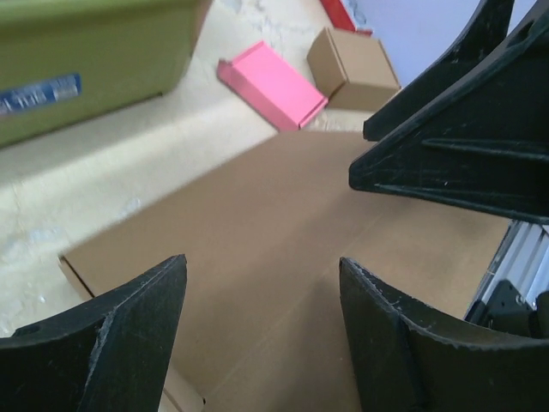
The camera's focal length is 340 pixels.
[request] Would translating the box at (349, 64) in the image's +x direction increase its horizontal distance from the gripper?
[reply] yes
[request] If we drive the gripper forward 21cm, do the fingertips go past the point where they'd be even with the cardboard rectangle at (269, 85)?
[reply] no
[request] gripper goes 87cm forward, fingertips past the box at (349, 64)?
[reply] yes
